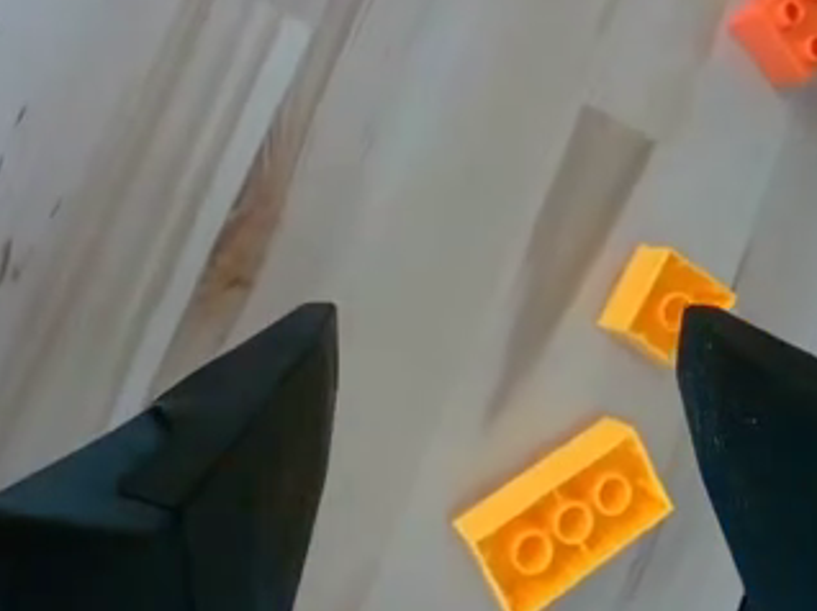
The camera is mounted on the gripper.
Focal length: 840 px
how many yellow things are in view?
two
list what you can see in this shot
toy bricks, two black gripper fingers, a tabletop or floor
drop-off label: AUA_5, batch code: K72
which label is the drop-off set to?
AUA_5
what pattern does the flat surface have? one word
woodgrain
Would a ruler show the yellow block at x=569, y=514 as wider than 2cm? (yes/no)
Yes.
